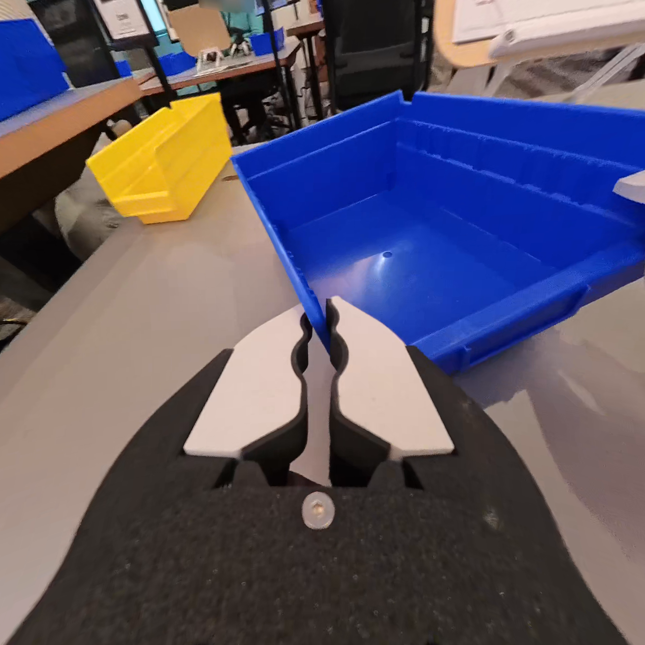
**point (306, 13) or the yellow bin at (164, 167) nearer to camera**
yellow bin at (164, 167)

**the large blue plastic bin at (349, 174) or point (582, 386) nearer to camera**
point (582, 386)

**point (203, 39) or point (570, 260) nearer to camera**
point (570, 260)

**point (438, 232) or point (587, 124) nearer to camera**
point (587, 124)

